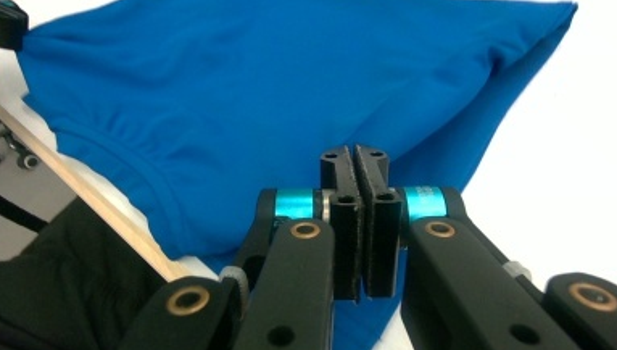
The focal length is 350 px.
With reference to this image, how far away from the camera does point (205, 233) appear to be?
0.523ft

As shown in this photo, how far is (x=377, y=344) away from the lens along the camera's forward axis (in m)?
0.13

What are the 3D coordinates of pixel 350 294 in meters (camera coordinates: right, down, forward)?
(0.011, 0.030, 0.087)

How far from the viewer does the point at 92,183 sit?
215 mm

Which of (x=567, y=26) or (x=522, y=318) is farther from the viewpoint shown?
(x=567, y=26)

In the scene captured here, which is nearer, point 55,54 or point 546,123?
point 546,123

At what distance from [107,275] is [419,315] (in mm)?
385

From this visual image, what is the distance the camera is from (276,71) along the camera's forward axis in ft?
0.73

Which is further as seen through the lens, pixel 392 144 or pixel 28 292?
pixel 28 292

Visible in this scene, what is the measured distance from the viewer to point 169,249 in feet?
0.53

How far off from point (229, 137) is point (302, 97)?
47mm

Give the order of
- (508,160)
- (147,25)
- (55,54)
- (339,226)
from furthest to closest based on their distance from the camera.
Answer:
(147,25)
(55,54)
(508,160)
(339,226)

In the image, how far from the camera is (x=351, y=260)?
3.33 inches

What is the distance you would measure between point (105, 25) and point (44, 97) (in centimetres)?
8.0

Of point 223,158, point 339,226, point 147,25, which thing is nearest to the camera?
point 339,226

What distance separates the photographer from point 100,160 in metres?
0.21

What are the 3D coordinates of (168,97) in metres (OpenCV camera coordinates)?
(-0.092, -0.051, 0.231)

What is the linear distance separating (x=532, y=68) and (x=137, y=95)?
242mm

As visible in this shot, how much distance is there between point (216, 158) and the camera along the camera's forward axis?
7.40 inches

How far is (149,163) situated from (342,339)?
139 mm

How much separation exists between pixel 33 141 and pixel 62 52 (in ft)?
0.23

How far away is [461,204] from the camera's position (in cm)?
8.3

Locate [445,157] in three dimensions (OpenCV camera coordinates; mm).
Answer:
(66, -8, 166)
